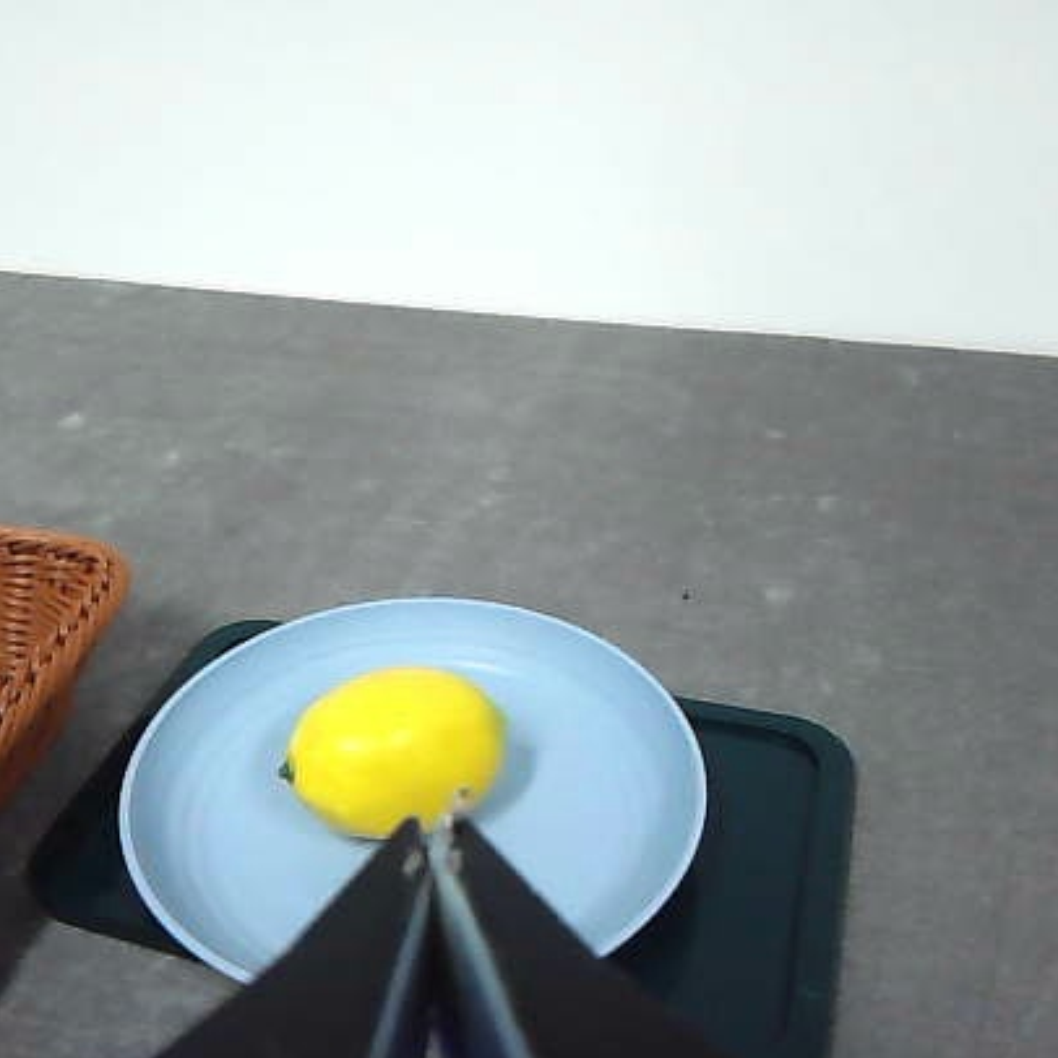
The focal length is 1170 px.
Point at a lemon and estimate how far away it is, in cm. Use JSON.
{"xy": [392, 746], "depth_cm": 37.6}
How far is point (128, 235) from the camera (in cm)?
83.1
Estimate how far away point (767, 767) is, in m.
0.434
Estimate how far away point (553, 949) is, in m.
0.098
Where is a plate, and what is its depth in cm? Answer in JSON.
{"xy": [582, 785], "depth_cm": 42.0}
